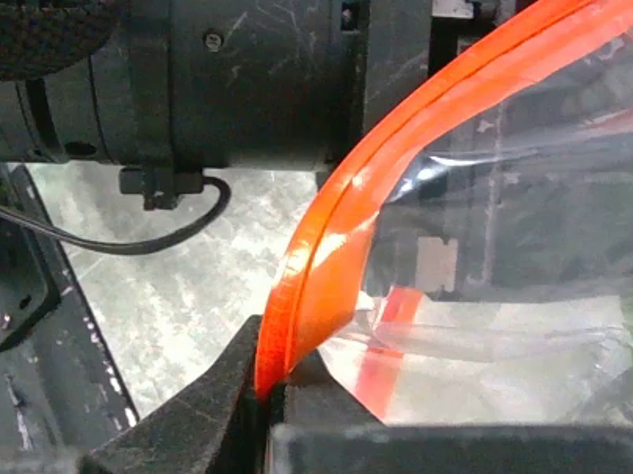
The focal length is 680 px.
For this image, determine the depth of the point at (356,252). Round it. 0.11m
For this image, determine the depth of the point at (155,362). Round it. 0.34m
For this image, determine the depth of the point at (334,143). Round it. 0.13m
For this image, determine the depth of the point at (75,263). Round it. 0.39m
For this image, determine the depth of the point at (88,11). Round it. 0.11m
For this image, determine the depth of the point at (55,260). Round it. 0.40m
